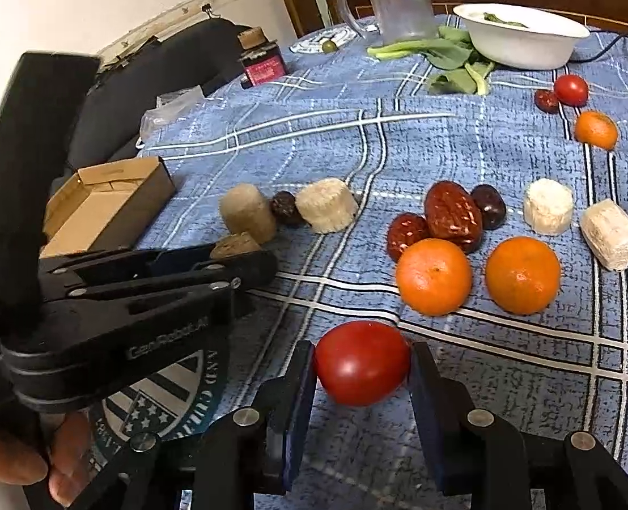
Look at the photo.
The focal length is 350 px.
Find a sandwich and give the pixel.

Sandwich not visible

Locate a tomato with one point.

(363, 370)

